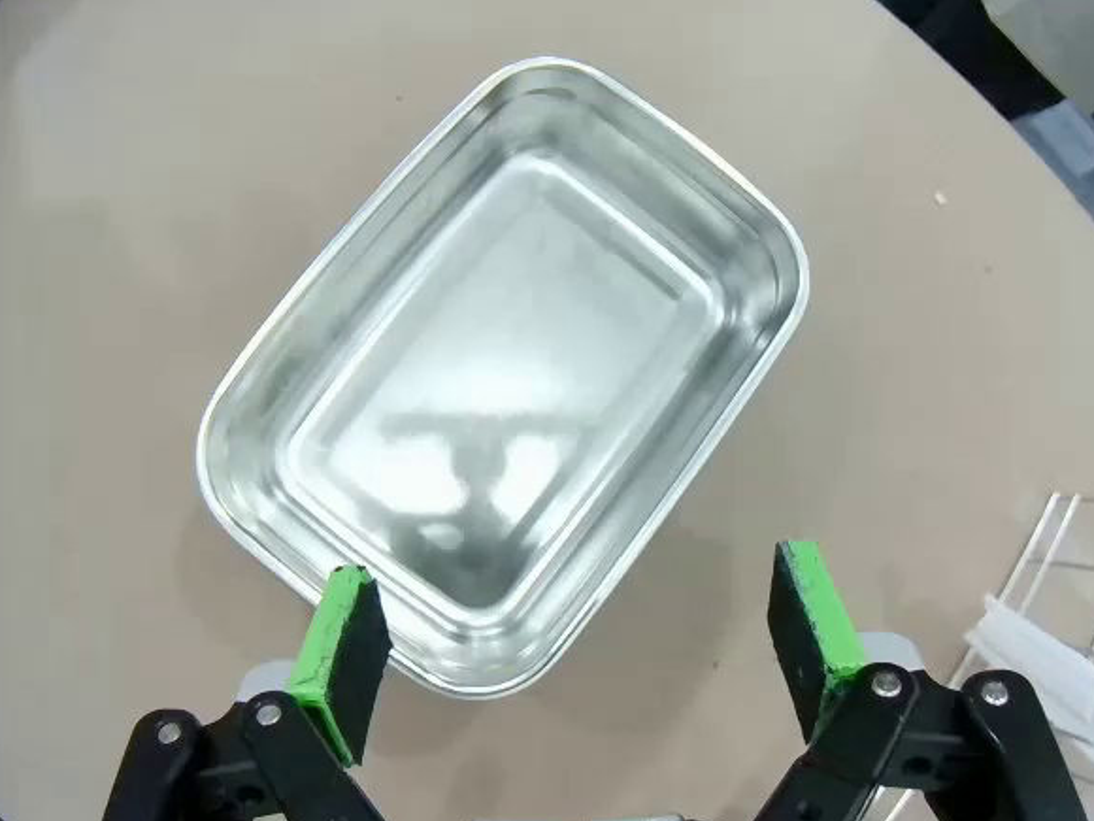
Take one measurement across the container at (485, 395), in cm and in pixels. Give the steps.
Actual size: about 14.9 cm
Opposite edges: (332, 241), (676, 500)
Size in the image = sqrt((676 - 332)^2 + (500 - 241)^2) = 431 px
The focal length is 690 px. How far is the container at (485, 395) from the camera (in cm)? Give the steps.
Distance from the camera = focal length * actual size / size in the image = 690 * 14.9 / 431 = 23.9 cm
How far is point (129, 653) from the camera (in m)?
0.220
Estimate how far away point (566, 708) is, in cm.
24.8
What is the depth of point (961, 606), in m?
0.281
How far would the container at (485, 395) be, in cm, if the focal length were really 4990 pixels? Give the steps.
Distance from the camera = focal length * actual size / size in the image = 4990 * 14.9 / 431 = 172.5 cm
